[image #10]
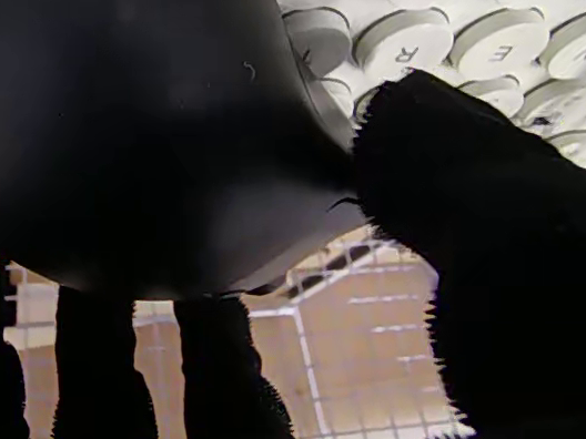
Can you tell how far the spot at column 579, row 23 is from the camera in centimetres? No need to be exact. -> About 12 cm from the camera.
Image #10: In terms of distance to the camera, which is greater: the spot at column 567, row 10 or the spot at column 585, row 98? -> Farther: the spot at column 585, row 98
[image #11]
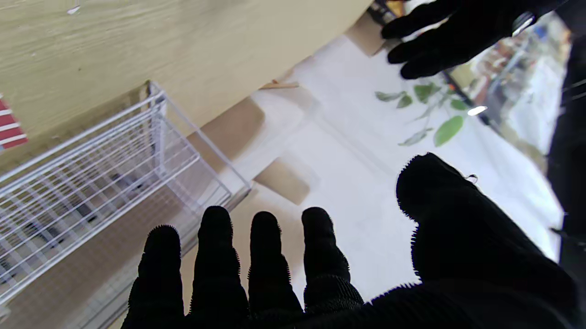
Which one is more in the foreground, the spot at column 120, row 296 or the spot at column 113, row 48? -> That's the spot at column 113, row 48.
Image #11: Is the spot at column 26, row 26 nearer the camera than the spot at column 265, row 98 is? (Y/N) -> Y.
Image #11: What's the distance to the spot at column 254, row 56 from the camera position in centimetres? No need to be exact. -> I'd estimate 45 cm.
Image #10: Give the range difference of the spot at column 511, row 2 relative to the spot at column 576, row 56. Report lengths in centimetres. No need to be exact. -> -2 cm, approximately.
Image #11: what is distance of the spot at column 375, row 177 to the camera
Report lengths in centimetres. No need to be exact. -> Around 69 cm.
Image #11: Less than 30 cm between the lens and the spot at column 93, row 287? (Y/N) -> N.
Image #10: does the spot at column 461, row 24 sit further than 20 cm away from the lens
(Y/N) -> N.
